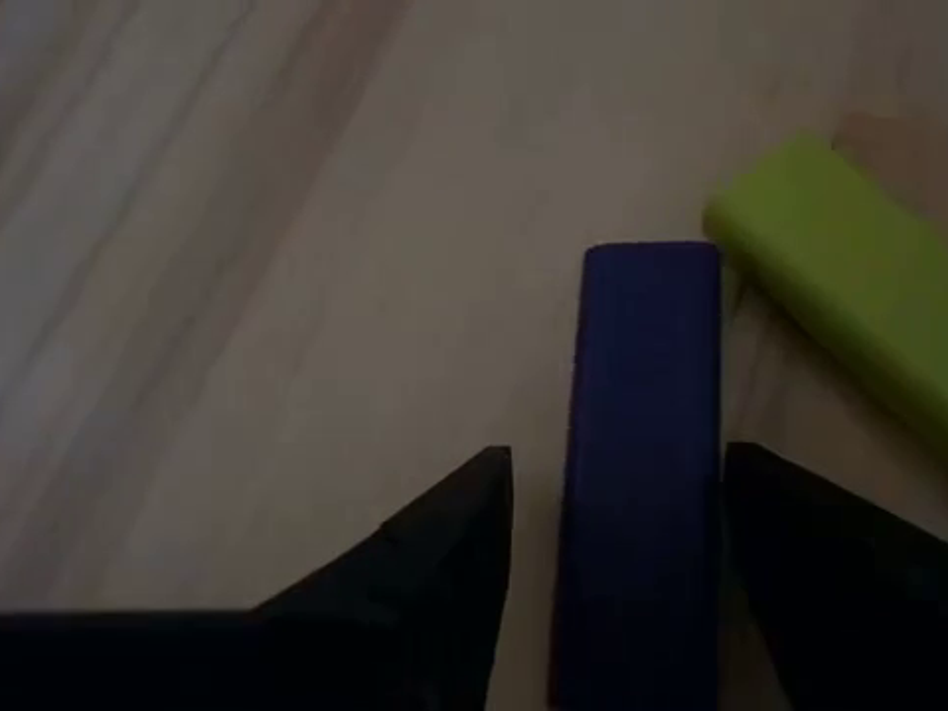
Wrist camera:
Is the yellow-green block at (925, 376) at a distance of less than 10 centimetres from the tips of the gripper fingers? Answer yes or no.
Yes.
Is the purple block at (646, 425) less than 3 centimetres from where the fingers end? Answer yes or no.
Yes.
